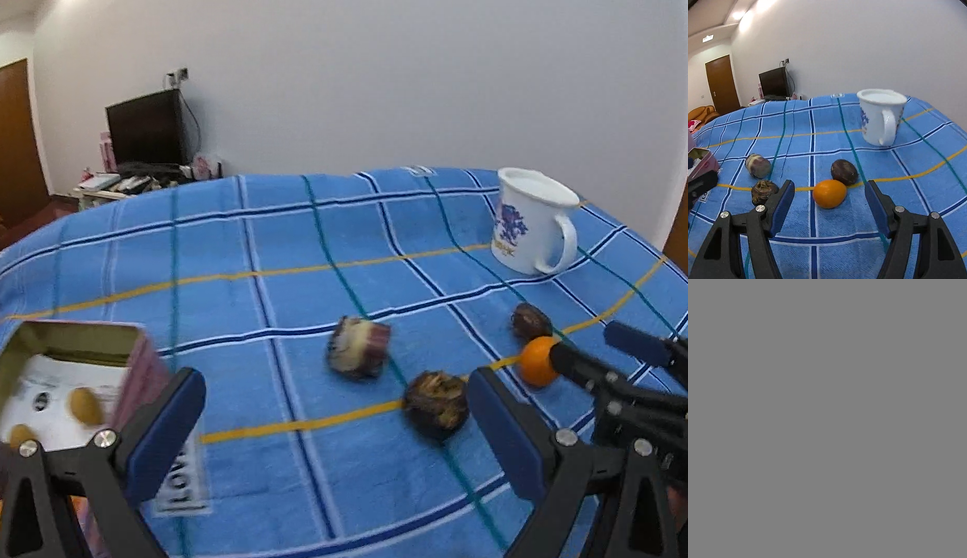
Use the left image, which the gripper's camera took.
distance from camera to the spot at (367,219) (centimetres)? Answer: 34.7 centimetres
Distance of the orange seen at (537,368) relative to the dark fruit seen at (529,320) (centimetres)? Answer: 4.6 centimetres
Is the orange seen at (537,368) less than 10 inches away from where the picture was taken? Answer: yep
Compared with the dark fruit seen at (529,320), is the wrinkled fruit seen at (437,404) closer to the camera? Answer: yep
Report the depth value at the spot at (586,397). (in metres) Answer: 0.177 metres
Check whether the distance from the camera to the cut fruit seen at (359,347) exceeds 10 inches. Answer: nope
